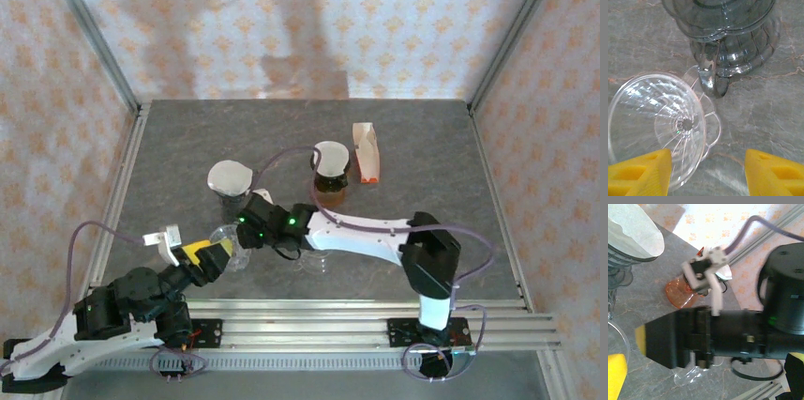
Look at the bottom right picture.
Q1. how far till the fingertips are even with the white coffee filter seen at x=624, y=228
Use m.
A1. Approximately 0.138 metres.

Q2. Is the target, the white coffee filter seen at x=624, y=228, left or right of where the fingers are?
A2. Left.

